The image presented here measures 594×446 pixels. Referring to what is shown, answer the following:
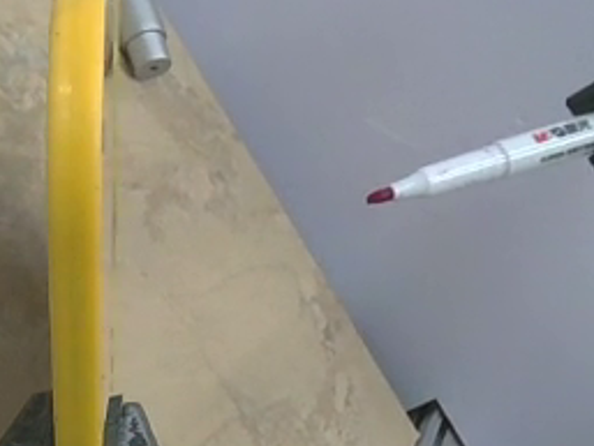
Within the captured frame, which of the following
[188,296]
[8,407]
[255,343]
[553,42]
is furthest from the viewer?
[553,42]

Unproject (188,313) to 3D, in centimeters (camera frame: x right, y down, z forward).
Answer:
(-6.0, 4.9, 49.1)

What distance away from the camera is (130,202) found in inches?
19.62

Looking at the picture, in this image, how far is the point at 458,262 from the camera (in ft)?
2.331

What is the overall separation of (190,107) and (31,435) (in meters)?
0.530

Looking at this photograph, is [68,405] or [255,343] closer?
[68,405]

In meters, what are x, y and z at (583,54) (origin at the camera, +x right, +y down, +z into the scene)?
(0.191, -0.113, 0.661)

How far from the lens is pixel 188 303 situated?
0.497 m

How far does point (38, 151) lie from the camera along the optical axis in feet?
1.454

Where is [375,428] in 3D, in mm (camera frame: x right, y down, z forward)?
(53, 142, 633)

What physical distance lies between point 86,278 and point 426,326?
2.127 feet

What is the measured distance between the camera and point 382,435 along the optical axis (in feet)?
2.093

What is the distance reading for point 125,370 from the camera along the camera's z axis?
41.3 centimetres

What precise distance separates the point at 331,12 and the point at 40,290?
15.24 inches

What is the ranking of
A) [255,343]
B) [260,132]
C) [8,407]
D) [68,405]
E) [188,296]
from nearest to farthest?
[68,405] → [8,407] → [188,296] → [255,343] → [260,132]

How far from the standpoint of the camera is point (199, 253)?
53.8 cm

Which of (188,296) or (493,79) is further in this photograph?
(493,79)

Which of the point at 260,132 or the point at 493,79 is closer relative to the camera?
the point at 493,79

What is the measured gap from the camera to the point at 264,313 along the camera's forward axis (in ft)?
1.882

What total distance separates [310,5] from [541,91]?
0.582 ft

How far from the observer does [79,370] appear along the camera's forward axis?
9.9 cm

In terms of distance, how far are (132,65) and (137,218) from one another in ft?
0.428

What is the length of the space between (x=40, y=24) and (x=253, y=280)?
0.678ft
